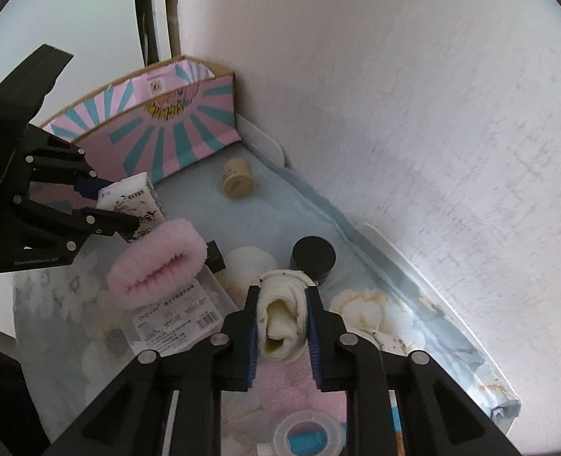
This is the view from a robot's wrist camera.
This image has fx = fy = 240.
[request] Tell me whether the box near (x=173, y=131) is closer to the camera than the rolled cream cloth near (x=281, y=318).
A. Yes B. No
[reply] B
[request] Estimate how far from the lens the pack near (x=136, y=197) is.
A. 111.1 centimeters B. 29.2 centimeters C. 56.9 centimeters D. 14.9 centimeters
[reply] D
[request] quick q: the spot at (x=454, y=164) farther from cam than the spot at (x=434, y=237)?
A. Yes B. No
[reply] B
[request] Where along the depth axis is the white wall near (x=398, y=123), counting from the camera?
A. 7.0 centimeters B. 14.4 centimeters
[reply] B
